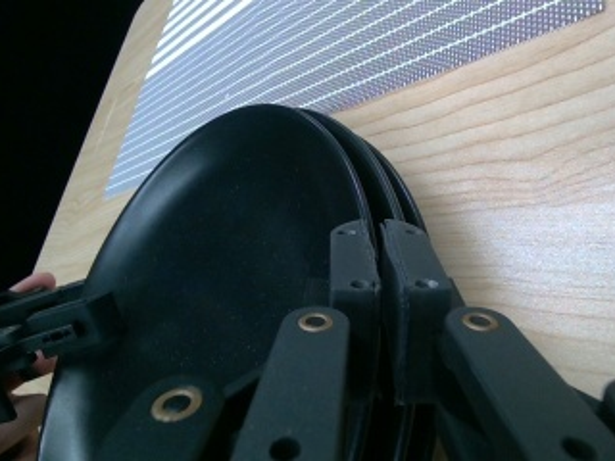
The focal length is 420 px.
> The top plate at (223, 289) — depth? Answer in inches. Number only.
8
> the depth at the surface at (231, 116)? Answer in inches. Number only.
8
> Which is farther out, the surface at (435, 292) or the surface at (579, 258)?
surface at (579, 258)
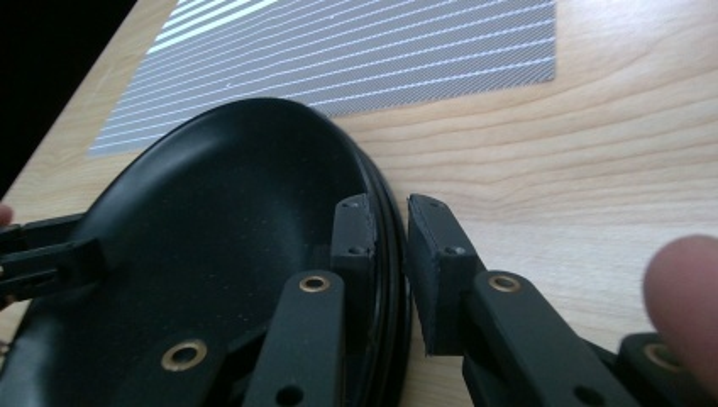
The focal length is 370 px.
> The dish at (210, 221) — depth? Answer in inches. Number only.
8
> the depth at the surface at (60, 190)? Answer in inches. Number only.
15
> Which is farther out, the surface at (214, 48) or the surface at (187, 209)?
surface at (214, 48)
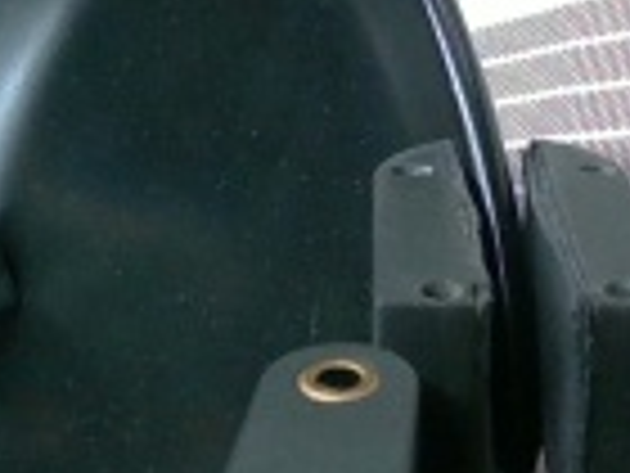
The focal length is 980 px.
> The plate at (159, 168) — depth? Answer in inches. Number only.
8
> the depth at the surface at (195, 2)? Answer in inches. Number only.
7
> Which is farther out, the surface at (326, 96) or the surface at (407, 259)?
surface at (326, 96)
